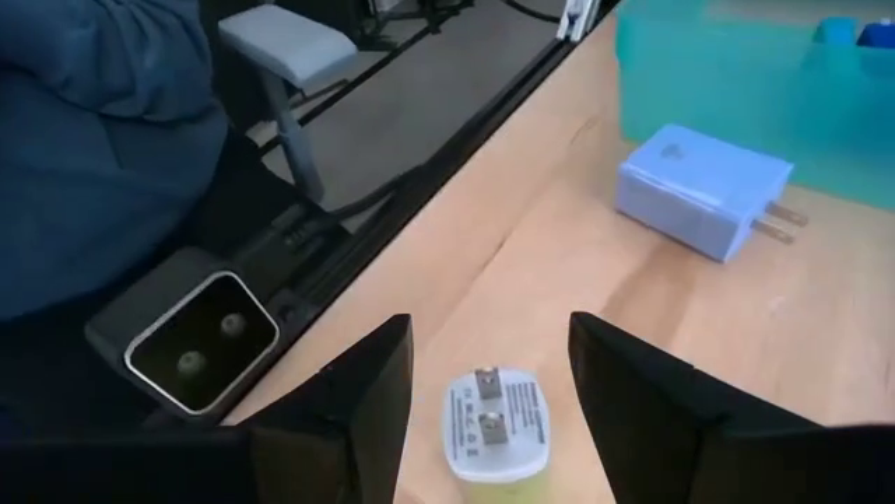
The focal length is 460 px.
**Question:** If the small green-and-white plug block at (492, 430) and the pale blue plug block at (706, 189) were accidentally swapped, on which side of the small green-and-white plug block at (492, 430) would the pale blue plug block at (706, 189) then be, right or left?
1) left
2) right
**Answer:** 1

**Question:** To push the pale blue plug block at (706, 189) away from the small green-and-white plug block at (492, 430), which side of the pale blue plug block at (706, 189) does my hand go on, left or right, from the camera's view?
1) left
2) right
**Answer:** 1

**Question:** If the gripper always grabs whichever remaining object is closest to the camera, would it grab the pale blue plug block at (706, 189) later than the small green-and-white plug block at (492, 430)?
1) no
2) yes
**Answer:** 2

